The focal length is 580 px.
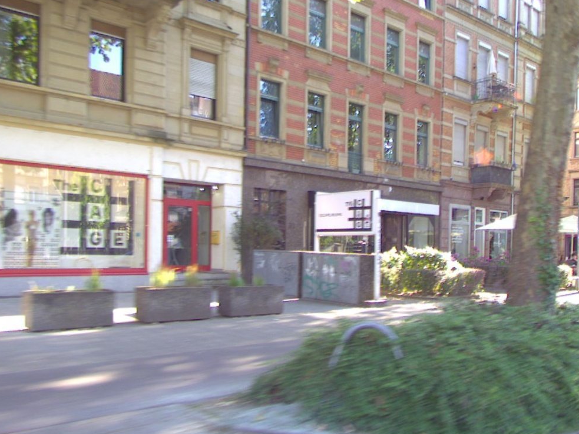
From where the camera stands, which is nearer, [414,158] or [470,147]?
[414,158]

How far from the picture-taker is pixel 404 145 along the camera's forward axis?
84.0 feet

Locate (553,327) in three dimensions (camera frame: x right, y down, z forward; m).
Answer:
(2.75, 1.11, 6.15)

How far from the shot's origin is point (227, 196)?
19.1m

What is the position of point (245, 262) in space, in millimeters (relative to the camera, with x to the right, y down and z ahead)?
(-1421, 1426, 18636)

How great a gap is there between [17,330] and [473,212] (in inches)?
945

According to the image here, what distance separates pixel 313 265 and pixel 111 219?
20.2ft

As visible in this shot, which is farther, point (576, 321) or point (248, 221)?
point (248, 221)

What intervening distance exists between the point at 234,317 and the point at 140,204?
7.46 meters

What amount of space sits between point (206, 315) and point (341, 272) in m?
4.87

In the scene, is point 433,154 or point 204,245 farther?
point 433,154

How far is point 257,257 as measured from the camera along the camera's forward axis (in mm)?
17442

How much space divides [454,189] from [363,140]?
6.47 m

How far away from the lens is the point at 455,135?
1104 inches

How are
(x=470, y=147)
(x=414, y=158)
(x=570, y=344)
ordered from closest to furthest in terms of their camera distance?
(x=570, y=344) → (x=414, y=158) → (x=470, y=147)

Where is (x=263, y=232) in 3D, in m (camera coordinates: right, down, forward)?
(-0.81, 0.47, 18.20)

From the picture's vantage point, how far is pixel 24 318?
9.11 m

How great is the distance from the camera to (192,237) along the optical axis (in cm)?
1895

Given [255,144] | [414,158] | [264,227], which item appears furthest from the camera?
[414,158]

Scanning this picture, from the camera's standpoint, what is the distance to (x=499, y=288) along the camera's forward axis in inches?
246

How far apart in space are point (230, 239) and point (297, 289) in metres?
3.88

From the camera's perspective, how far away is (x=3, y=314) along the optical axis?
420 inches

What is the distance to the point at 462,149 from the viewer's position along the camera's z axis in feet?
94.0
